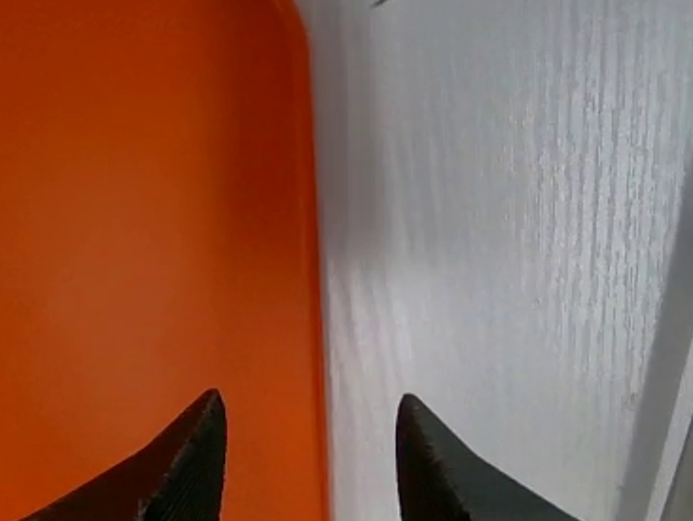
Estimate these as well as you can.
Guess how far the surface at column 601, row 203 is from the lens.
Approximately 179 mm
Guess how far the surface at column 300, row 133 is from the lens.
Approximately 175 mm
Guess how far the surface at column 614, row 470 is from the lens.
Approximately 205 mm
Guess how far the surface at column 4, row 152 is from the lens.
Approximately 182 mm
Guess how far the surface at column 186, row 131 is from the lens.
Approximately 177 mm
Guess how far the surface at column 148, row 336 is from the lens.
Approximately 198 mm
